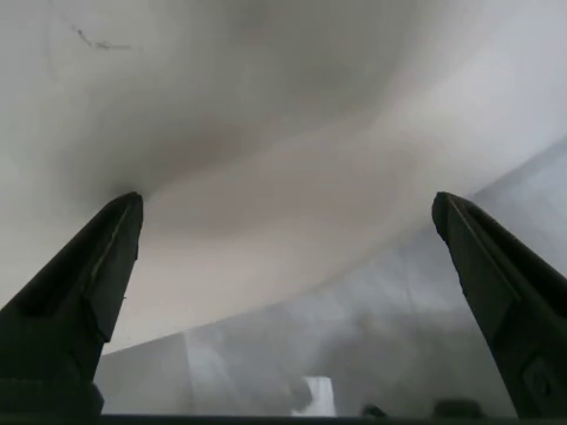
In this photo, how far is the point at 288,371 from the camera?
30.89 inches

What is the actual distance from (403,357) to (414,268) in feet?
0.50

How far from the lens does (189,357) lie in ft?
2.94

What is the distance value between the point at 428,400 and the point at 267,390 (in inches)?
12.72

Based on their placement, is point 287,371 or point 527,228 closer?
point 527,228

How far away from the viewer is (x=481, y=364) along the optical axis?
60.6 centimetres

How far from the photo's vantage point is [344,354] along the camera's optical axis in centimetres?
72.4

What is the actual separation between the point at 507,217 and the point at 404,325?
237mm

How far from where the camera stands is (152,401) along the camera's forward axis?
0.80m

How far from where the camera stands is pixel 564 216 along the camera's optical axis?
0.56 m

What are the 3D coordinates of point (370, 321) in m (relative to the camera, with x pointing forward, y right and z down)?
(0.701, 0.154, 0.196)

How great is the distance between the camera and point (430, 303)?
0.65 meters

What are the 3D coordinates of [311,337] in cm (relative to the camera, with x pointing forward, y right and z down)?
(76.4, 5.4, 24.5)

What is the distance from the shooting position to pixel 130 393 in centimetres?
76.6

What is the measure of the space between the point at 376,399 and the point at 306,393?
141 mm

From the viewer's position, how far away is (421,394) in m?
0.65

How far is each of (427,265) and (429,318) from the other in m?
0.09

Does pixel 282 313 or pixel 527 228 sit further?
pixel 282 313

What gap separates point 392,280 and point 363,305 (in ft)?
0.24

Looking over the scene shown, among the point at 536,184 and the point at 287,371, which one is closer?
the point at 536,184

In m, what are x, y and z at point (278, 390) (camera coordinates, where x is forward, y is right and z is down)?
(0.795, -0.012, 0.366)
